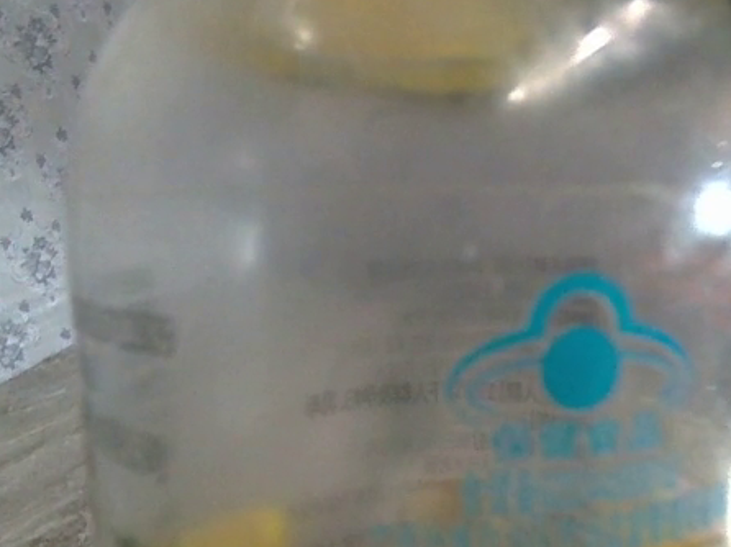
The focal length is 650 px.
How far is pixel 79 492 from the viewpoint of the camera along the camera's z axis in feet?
1.608

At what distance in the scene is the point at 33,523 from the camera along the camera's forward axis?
46.4 centimetres

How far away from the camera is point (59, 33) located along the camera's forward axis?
2.169ft

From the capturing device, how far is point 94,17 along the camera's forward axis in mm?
689

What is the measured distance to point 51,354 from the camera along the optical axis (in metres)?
0.692

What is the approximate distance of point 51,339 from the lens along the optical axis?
0.691 meters

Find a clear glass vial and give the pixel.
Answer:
(426, 336)

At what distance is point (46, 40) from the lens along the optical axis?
0.651 metres
